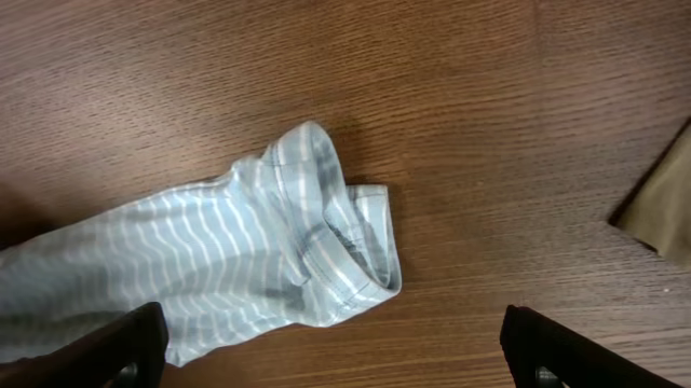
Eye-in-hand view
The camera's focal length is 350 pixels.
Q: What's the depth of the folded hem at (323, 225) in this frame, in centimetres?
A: Approx. 19cm.
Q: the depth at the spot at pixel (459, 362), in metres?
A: Approx. 0.22m.
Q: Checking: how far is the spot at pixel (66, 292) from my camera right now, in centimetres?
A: Approx. 24cm.
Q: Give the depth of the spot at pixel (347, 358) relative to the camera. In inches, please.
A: Approx. 9in.
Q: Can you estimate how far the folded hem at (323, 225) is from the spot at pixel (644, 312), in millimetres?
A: Approx. 190mm.
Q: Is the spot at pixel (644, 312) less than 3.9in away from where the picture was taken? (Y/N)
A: N.
